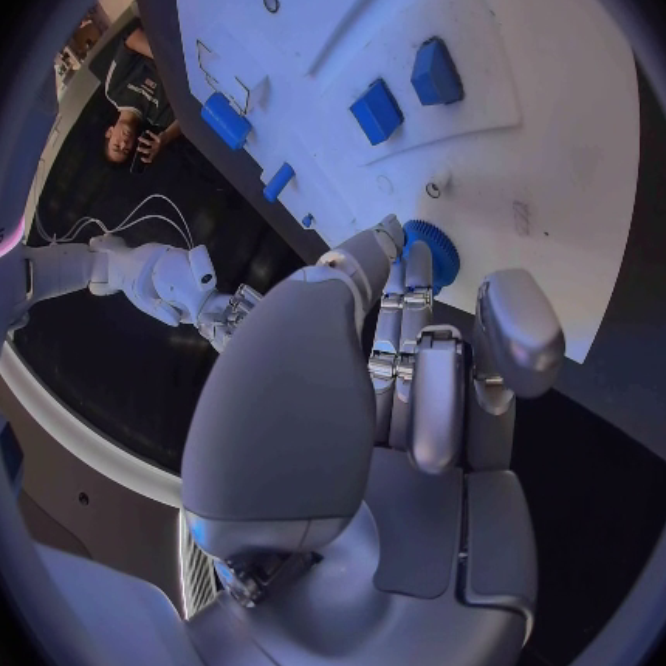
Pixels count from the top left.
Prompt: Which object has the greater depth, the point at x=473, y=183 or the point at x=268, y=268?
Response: The point at x=268, y=268.

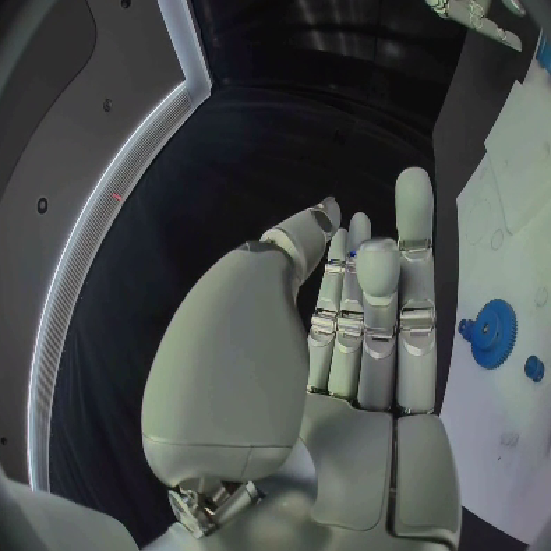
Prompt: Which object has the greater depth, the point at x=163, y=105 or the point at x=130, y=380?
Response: The point at x=163, y=105.

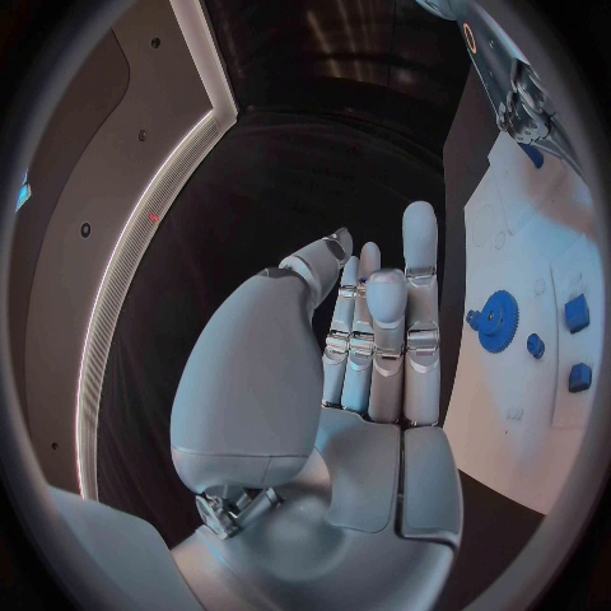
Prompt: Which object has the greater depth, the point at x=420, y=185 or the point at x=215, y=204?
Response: The point at x=215, y=204.

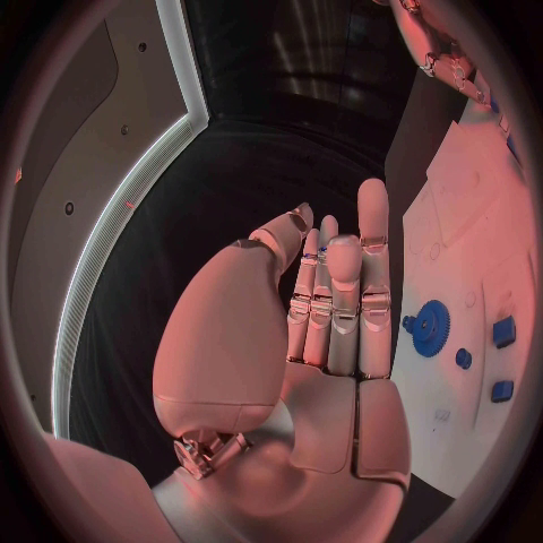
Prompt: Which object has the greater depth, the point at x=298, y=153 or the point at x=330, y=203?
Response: The point at x=298, y=153.

